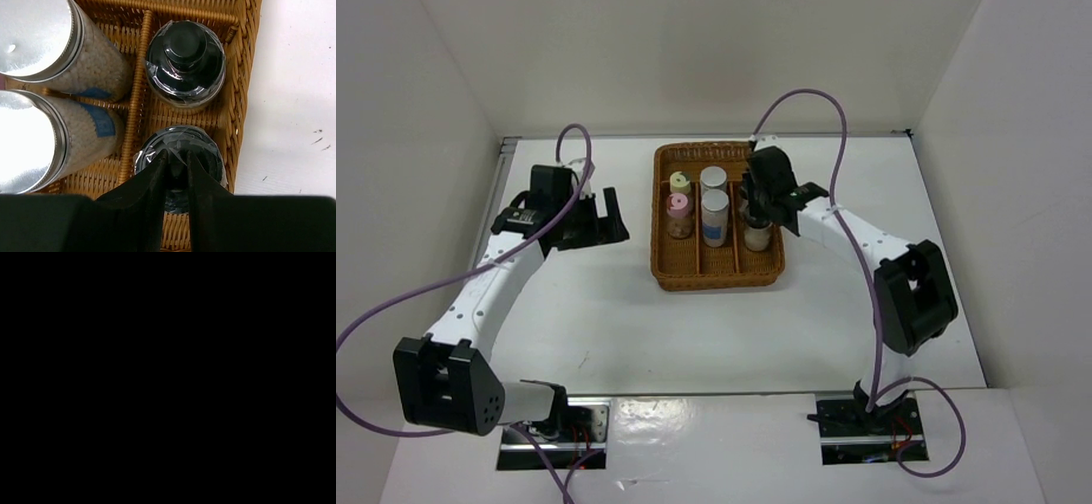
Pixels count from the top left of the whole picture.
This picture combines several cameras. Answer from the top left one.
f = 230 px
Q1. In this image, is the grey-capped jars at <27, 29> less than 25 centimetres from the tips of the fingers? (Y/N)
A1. Y

